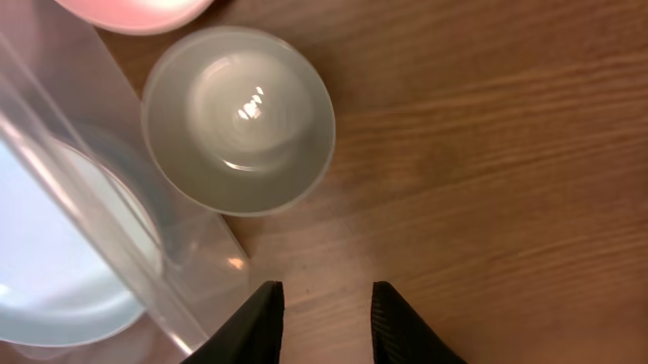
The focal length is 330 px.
Relative to the jaws, the side-to-side position of the pink plate at 129,16 is 123mm to the left.
In the gripper's frame, the pink plate at 129,16's up/down displacement from the approach line is 80mm up.
Along the gripper's pointing direction, the pink plate at 129,16 lies ahead of the fingertips by 159mm.
